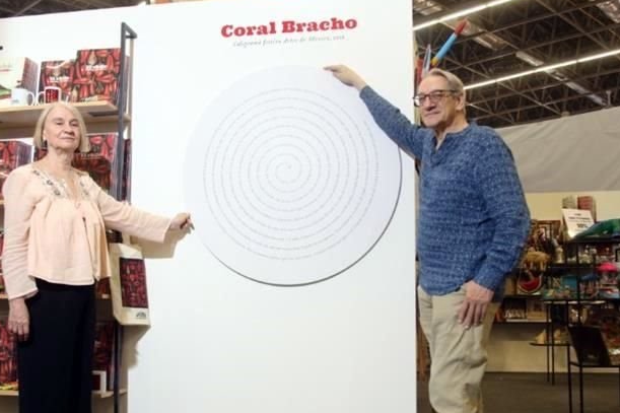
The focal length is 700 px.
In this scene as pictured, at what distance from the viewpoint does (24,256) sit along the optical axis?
2408 millimetres

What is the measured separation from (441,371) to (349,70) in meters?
1.20

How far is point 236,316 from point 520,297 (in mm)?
5119

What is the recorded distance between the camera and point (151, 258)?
284 centimetres

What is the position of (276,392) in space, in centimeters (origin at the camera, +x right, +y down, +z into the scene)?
(-13, 72, 269)

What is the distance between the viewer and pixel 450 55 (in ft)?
38.7

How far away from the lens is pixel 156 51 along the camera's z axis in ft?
9.70

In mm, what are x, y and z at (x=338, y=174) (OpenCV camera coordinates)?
(108, -123, 2726)

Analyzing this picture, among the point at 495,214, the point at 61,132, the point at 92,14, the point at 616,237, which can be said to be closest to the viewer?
the point at 495,214

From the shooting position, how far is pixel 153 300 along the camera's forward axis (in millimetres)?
2813

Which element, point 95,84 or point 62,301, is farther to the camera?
point 95,84

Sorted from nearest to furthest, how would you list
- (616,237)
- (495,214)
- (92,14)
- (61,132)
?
(495,214) → (61,132) → (92,14) → (616,237)

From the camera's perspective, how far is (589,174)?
24.6 feet

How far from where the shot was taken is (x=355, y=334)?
2.65 meters

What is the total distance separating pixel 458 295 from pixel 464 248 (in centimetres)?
15

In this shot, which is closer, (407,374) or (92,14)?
(407,374)

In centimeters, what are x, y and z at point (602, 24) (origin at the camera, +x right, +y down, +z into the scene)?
(409, -253, 1021)

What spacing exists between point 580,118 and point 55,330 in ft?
21.3

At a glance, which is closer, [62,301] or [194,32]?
[62,301]

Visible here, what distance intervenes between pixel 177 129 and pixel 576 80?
11285 mm

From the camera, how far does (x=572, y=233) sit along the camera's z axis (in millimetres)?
4876

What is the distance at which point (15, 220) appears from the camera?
243cm

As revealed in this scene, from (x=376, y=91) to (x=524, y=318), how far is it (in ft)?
16.6
